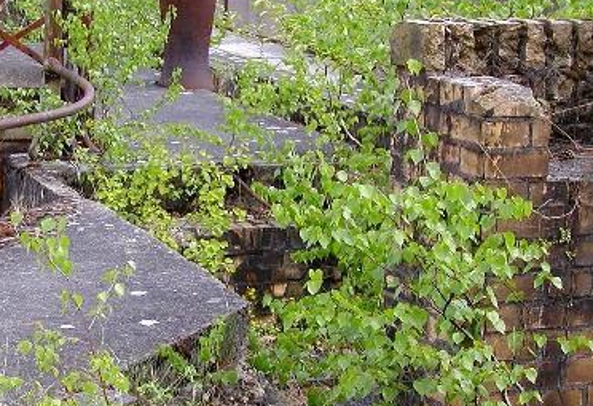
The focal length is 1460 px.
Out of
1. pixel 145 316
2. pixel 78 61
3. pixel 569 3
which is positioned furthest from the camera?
pixel 78 61

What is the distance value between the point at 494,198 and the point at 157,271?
6.92 ft

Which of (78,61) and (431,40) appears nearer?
(431,40)

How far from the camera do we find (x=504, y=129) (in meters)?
4.32

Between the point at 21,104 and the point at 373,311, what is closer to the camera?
the point at 373,311

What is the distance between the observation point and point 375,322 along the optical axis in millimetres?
4170

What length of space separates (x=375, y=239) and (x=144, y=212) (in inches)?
132

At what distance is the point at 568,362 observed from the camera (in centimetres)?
445

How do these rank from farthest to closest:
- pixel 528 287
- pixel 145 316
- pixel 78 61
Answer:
pixel 78 61 > pixel 145 316 > pixel 528 287

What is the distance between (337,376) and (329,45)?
2006 mm

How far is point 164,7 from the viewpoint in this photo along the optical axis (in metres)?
12.7

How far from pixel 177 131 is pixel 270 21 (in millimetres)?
13697

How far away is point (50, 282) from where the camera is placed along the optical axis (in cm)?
576

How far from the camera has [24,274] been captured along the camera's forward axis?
5.87 m

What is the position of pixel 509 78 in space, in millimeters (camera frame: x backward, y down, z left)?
(-4796, -410, -701)

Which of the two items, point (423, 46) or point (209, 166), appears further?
point (209, 166)

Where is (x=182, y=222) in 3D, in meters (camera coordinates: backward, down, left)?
(-7.51, 0.10, 0.58)

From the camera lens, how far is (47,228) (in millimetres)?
3832

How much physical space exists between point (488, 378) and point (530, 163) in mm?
692

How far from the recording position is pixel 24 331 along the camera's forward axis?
5.15m

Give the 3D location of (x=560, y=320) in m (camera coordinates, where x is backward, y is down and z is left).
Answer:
(-4.43, 0.36, -0.80)

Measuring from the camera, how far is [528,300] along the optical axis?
4382 millimetres

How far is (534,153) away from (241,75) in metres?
3.32
